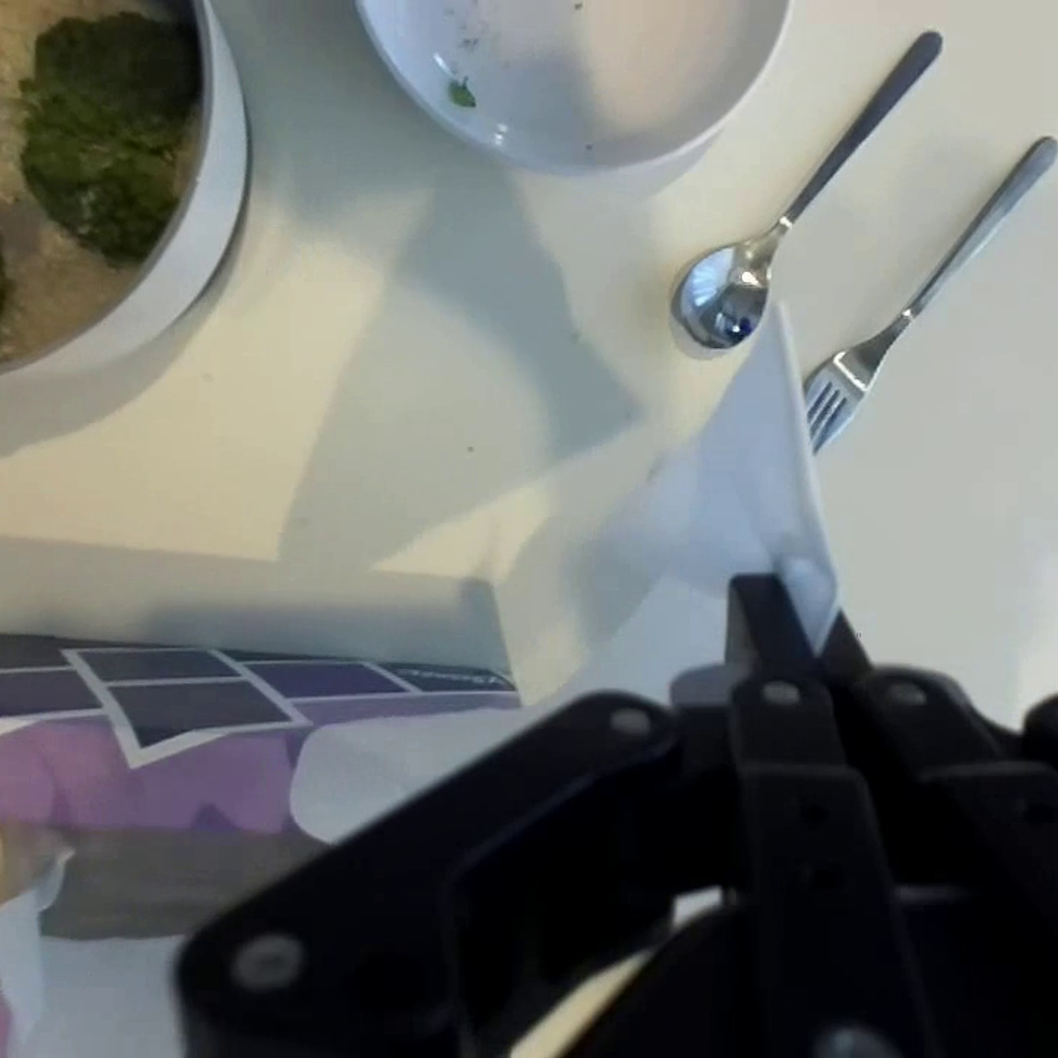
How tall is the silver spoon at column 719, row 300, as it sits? 2.4 centimetres
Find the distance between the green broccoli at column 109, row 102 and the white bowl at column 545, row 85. 17.3 centimetres
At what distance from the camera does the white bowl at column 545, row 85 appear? 45.7 centimetres
